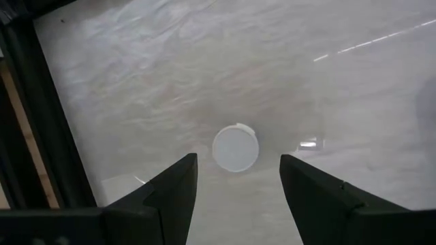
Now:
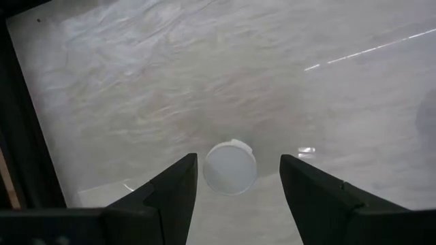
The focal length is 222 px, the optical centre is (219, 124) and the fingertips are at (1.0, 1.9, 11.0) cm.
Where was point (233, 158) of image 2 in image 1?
[238, 140]
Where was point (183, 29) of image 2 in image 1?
[192, 26]
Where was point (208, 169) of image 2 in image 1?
[216, 151]
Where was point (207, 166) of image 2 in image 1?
[215, 149]
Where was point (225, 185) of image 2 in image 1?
[230, 163]
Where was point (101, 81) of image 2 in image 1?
[119, 74]
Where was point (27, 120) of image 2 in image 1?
[54, 111]
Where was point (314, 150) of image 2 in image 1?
[315, 140]
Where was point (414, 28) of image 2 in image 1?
[412, 21]
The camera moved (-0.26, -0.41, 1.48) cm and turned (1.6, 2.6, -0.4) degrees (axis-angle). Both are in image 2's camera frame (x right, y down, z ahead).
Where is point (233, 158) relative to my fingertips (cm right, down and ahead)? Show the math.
Same point in image 1: (238, 140)
Lens distortion: small
Without the rotation = (238, 140) rotated by (-1.6, -2.6, 0.4) degrees = (228, 146)
Parallax in y = 146 - 158 = -12 px
Pixels from centre = 146 - 124 = 22 px
Depth = (focal length * move down - pixels from centre * move ahead) / parallax = (222 * (-0.41) - 22 * 1.48) / (-12) = (-91.02 - 32.56) / (-12) = -123.58 / (-12) = 10.3 cm
Right of the camera = (x - centre x) * depth / focal length = (233 - 219) * 10.3 / 222 = 0.6 cm
Down from the camera = (y - centre y) * depth / focal length = (158 - 124) * 10.3 / 222 = 1.6 cm
From the fingertips = (right, down, depth) - fingertips = (0.6, 1.6, 10.3) - (1.0, 1.9, 11.0) = (-0.4, -0.3, -0.7) cm
Between the fingers? yes
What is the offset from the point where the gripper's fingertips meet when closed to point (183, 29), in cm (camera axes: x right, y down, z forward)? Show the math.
Same point in image 1: (192, 26)
Lens distortion: small
Without the rotation = (192, 26) rotated by (-1.6, -2.6, 0.4) degrees = (183, 32)
Parallax in y = 32 - 29 = 3 px, too small to triangulate
Depth: about 16.4 cm
Right of the camera = (x - centre x) * depth / focal length = (183 - 219) * 16.4 / 222 = -2.7 cm
Down from the camera = (y - centre y) * depth / focal length = (29 - 124) * 16.4 / 222 = -7.0 cm
From the fingertips = (right, down, depth) - fingertips = (-2.7, -7.0, 16.4) - (1.0, 1.9, 11.0) = (-3.7, -8.9, 5.4) cm
Between the fingers? no
